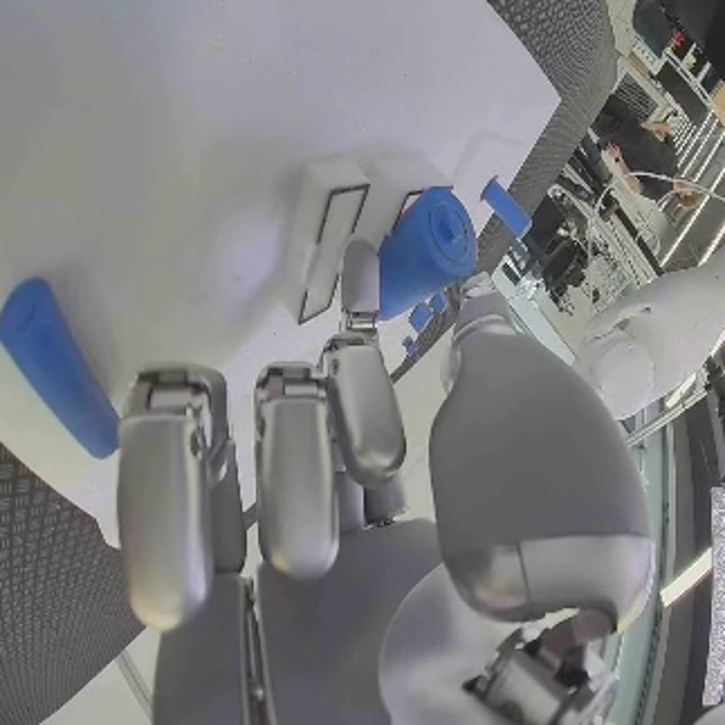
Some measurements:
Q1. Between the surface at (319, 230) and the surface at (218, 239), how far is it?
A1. Roughly 3 cm.

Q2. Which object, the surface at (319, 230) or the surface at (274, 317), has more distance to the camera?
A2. The surface at (274, 317).

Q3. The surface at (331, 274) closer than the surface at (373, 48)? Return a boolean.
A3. False

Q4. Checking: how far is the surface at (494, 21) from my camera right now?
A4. Roughly 9 cm.

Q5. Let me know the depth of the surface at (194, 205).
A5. Roughly 7 cm.

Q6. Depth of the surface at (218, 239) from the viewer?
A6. Roughly 8 cm.

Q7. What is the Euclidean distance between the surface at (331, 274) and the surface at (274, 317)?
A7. Roughly 3 cm.

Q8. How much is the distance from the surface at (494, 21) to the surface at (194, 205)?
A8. Roughly 13 cm.

